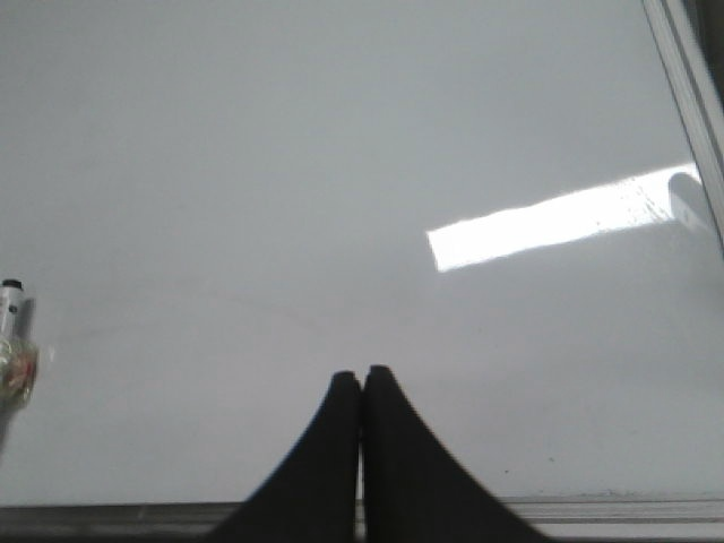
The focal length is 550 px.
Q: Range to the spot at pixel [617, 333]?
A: 28.4cm
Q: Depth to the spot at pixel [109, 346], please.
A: 39.8cm
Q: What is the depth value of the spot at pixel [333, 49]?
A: 41.9cm
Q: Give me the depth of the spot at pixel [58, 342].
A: 41.6cm
